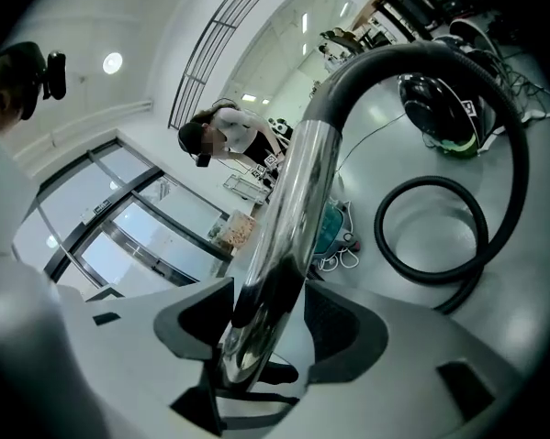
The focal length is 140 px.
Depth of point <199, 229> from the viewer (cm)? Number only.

272.1

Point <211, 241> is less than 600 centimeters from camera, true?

yep

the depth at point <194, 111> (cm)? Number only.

273.6

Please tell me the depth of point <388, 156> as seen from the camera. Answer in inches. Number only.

28.0

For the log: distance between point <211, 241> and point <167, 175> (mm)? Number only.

2012

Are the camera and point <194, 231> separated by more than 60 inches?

yep

